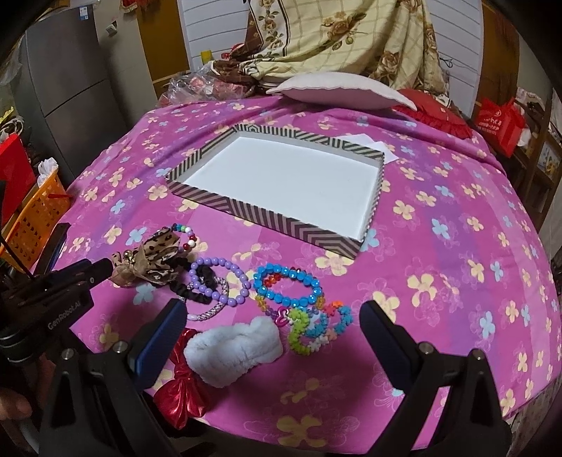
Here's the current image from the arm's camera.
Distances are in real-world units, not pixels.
**Checking: how far is pixel column 378, row 226 from pixel column 201, row 418? A rough figure will do. Don't use digits.**
Three hundred twenty-three millimetres.

**For this image, determine the depth of pixel column 355, row 336. A rough figure will do. Don't use digits.**
One hundred ninety-four millimetres.

**Tell me how far into the scene pixel column 378, row 226 sits, measured from the camera. A rough figure will do. Don't use digits.**
Two hundred seventy-eight millimetres.

